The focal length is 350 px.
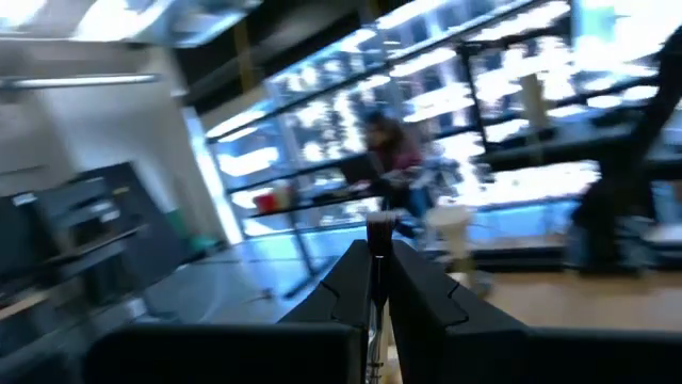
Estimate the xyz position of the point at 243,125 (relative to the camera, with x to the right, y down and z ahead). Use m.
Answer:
(-1.313, -0.914, 4.491)

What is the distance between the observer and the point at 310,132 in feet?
13.31

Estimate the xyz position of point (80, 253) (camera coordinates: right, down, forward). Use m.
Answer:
(-1.971, 0.432, 2.549)

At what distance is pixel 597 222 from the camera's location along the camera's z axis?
58.7 cm

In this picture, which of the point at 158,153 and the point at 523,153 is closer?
the point at 523,153

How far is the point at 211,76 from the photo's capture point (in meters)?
4.37

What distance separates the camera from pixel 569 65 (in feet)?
8.73

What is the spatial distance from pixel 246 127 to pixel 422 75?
238.9cm

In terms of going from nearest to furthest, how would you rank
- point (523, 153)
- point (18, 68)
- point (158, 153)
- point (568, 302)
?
point (568, 302) → point (523, 153) → point (18, 68) → point (158, 153)

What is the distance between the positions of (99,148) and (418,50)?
3.88 metres

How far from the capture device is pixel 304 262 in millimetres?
3361

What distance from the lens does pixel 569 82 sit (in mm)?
2689

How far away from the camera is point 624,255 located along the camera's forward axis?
0.59 meters

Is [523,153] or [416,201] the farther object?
[416,201]

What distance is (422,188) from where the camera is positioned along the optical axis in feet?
7.82

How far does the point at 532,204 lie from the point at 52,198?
3880mm

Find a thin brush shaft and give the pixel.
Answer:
(379,226)

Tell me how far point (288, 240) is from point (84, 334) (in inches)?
92.88
